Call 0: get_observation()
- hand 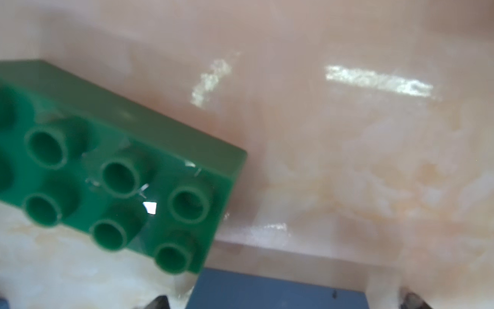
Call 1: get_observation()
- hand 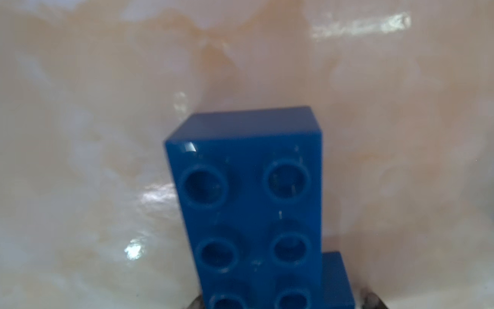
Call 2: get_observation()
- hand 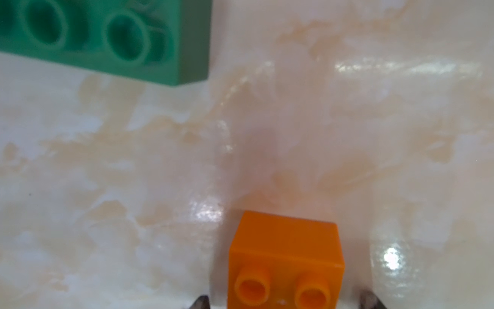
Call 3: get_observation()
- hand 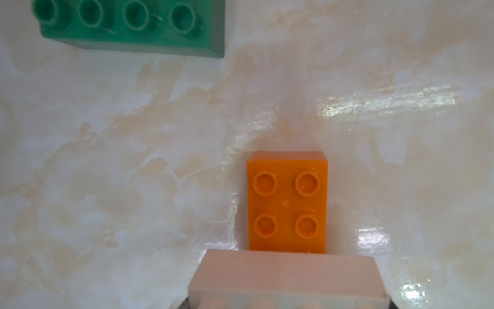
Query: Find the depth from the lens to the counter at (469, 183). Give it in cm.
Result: The counter at (469, 183) sits about 10.3 cm away.
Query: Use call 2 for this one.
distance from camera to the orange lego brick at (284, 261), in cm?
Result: 6.4 cm, roughly.
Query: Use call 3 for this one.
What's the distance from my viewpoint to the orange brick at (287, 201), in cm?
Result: 9.8 cm.
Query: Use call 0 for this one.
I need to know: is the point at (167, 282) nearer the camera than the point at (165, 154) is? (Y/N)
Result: N
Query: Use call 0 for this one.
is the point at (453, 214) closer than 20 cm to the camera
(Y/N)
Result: Y
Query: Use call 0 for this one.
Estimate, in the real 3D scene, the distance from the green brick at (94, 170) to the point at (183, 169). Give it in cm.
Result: Best guess: 2.2 cm.
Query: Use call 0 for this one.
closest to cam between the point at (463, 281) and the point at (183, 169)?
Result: The point at (183, 169) is in front.
